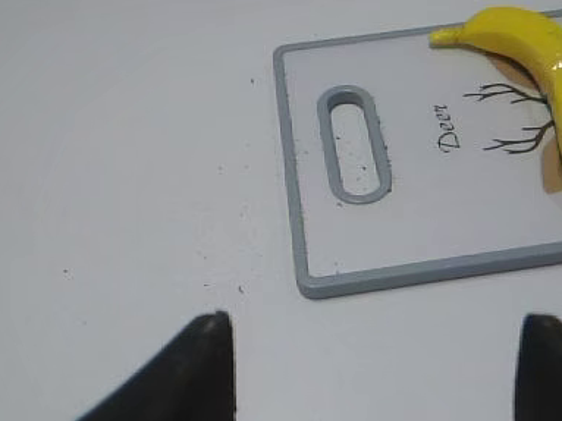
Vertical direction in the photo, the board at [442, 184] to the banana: up.
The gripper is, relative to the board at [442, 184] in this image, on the left.
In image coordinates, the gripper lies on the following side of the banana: left.
